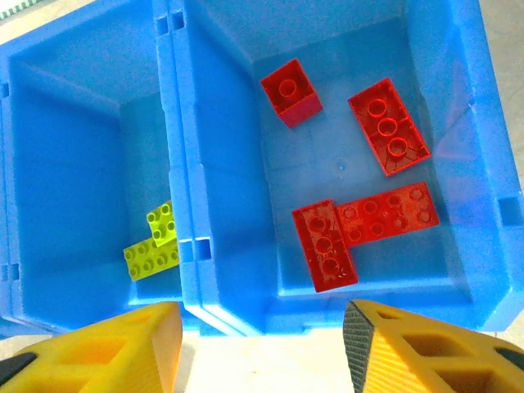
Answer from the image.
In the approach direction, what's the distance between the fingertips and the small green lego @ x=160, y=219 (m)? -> 0.171
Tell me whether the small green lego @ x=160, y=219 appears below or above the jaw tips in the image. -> Above
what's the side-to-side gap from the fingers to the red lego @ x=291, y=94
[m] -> right 0.022
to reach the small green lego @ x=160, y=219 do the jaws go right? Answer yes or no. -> No
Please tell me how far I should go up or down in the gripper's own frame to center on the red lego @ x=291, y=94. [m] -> up 0.036
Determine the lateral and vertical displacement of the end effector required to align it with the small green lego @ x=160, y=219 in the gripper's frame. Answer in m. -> left 0.086, then down 0.066
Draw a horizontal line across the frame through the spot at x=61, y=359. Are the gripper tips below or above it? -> Above
